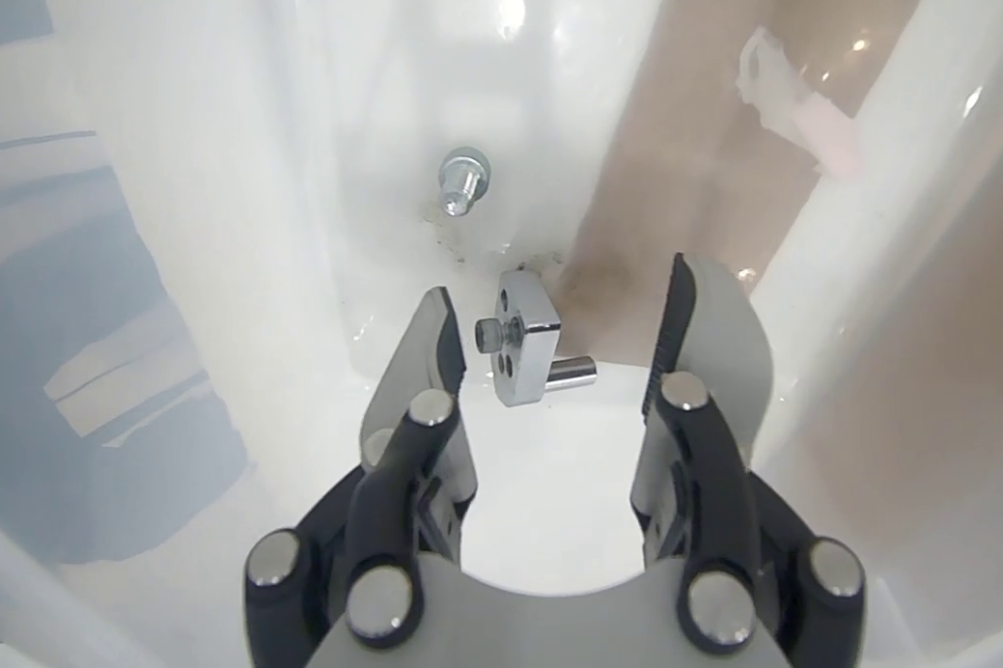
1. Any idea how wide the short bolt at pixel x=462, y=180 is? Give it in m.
0.013 m.
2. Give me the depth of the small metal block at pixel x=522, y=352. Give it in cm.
12.7 cm.
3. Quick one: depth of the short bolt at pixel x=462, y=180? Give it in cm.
12.1 cm.
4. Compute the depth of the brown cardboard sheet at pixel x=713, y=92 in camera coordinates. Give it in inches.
4.6 in.
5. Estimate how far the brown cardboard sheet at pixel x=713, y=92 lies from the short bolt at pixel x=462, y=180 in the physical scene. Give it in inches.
2.6 in.
